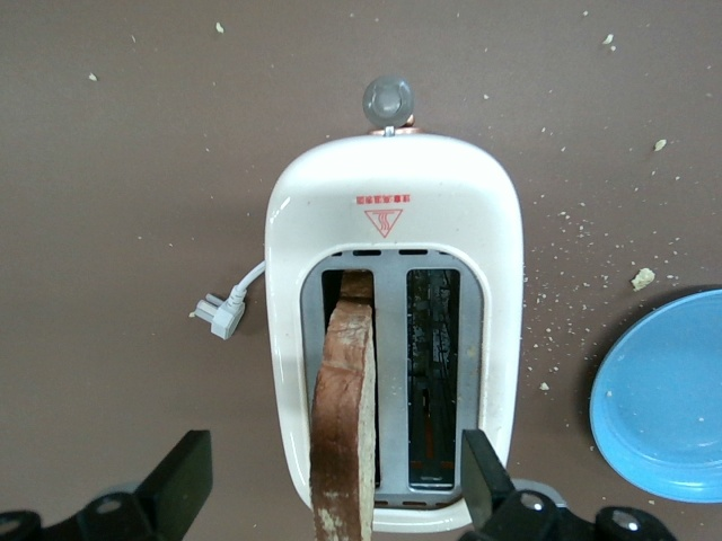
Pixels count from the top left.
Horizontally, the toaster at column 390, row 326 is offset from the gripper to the right.
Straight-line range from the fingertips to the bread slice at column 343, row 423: 1.0 centimeters.
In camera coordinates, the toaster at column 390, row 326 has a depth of 21.9 centimeters.
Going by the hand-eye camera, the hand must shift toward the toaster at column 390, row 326 up.
